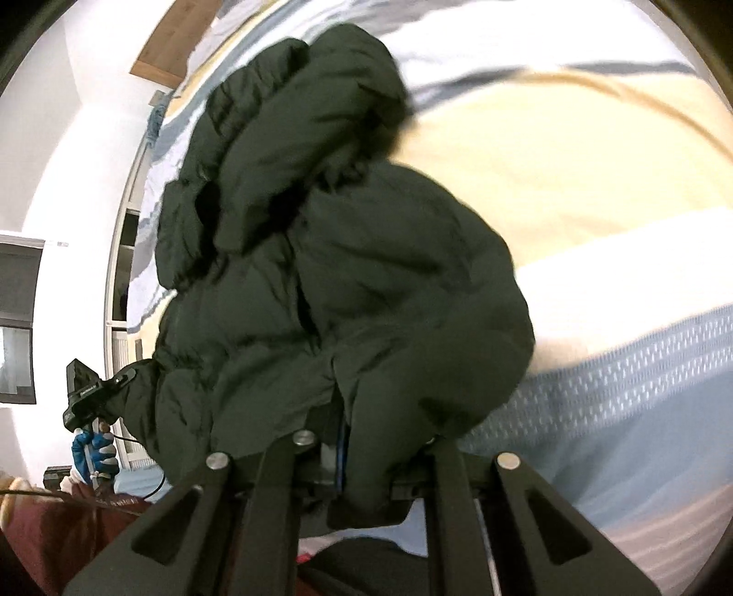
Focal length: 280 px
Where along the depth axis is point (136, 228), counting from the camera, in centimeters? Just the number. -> 145.8
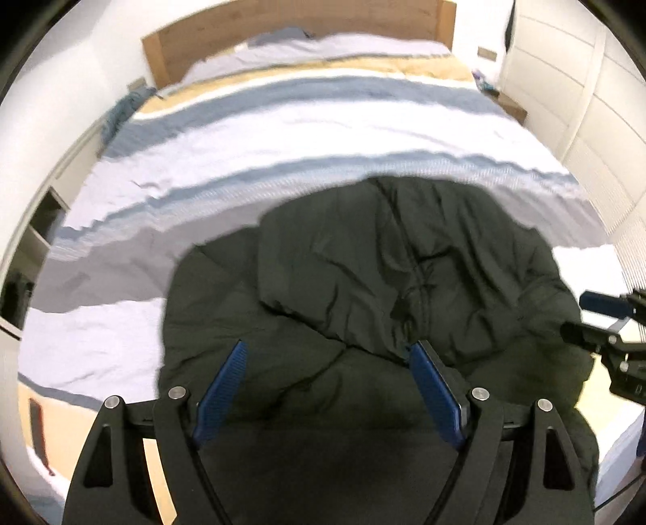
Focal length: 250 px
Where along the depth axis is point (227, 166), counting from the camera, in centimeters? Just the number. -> 44.2
